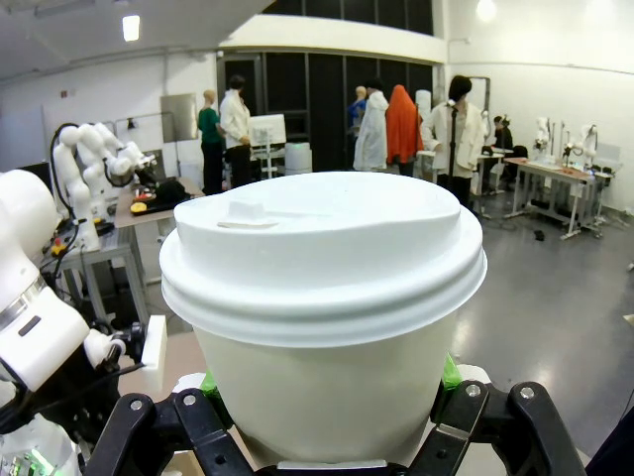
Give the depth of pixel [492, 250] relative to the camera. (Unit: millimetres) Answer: Looks like 3595 mm.
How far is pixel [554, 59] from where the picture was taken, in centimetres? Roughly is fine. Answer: 472 cm from the camera.
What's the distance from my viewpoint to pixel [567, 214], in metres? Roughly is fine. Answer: Maybe 4.19 m.
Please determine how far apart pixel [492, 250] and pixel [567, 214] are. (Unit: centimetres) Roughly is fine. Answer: Looks like 177 cm.
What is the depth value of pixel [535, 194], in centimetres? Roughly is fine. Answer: Estimated at 471 cm.
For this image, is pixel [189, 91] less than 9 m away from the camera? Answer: yes
